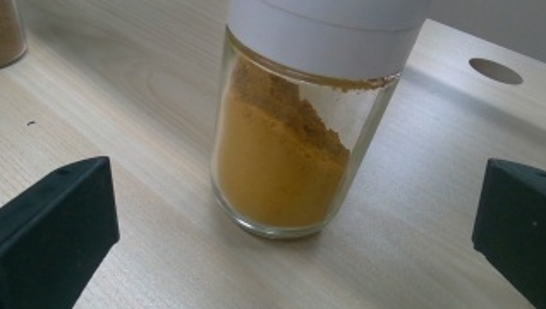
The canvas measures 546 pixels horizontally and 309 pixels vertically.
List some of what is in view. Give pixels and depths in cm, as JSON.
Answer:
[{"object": "white cap", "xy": [335, 2], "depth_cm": 8.2}]

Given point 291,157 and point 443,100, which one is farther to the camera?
point 443,100

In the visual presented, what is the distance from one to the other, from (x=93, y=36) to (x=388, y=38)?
0.682ft

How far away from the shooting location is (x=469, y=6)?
1317mm

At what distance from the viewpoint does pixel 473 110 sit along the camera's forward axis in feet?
0.859

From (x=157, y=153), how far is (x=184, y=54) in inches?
3.82

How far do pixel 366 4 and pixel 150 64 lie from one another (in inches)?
6.71

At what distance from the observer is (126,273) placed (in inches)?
4.86

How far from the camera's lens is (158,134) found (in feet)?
0.583

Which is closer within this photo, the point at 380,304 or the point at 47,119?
the point at 380,304

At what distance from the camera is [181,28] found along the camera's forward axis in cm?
26.7

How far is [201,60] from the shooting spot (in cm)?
23.8

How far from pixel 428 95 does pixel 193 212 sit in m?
0.195

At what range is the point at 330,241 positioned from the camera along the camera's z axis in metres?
0.152

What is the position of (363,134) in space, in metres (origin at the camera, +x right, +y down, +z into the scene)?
(0.028, -0.006, 0.116)

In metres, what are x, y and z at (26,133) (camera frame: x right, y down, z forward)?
(-0.109, -0.010, 0.160)

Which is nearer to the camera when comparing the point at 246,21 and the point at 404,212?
the point at 246,21

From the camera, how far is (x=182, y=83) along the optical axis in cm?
21.4
